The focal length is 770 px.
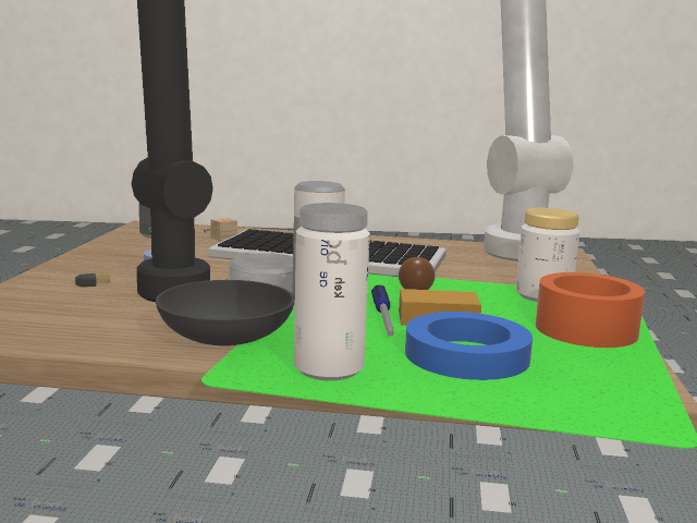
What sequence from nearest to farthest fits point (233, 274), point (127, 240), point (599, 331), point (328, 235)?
point (328, 235)
point (599, 331)
point (233, 274)
point (127, 240)

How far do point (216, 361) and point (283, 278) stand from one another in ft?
0.628

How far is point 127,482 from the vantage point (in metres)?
1.608

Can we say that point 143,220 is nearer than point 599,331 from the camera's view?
No

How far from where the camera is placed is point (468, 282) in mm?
955

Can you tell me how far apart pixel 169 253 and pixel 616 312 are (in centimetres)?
46.5

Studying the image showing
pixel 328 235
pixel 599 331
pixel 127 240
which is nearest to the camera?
pixel 328 235

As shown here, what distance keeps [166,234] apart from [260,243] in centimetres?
23.2

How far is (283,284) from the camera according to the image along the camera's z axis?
85.2 cm

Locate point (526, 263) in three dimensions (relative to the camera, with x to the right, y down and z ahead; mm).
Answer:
(204, 2, 880)

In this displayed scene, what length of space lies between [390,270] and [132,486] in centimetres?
91.9

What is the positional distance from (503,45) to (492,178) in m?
0.186

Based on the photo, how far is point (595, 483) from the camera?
1.671 meters

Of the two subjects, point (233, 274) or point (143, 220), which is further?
point (143, 220)

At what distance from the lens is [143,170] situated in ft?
2.720

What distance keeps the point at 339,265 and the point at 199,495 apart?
110.8 centimetres

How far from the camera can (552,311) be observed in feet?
2.495

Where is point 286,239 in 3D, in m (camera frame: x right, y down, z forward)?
(-0.087, -0.031, 1.083)

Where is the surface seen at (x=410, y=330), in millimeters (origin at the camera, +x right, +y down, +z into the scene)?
(56, 63, 699)

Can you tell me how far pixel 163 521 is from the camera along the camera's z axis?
4.841 ft

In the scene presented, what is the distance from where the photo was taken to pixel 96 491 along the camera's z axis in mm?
1567

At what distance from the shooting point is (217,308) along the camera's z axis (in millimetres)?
780
